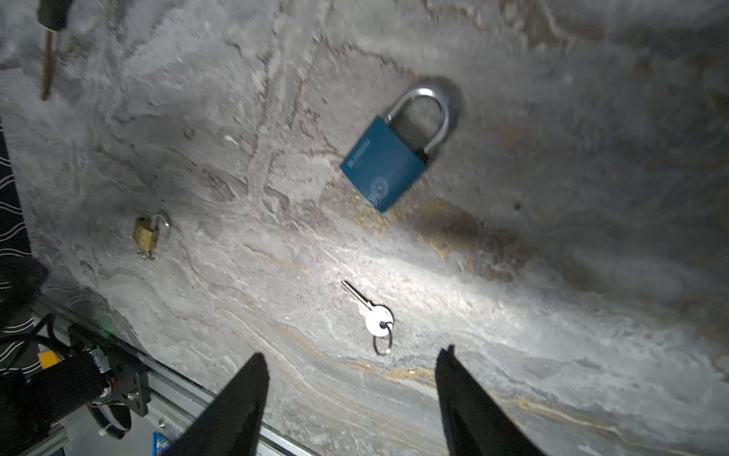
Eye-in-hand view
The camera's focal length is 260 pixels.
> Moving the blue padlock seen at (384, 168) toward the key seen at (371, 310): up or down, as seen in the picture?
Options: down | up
down
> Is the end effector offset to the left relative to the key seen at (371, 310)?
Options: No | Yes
Yes
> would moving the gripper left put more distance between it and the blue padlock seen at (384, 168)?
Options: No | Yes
Yes
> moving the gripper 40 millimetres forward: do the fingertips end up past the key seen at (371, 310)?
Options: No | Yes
No
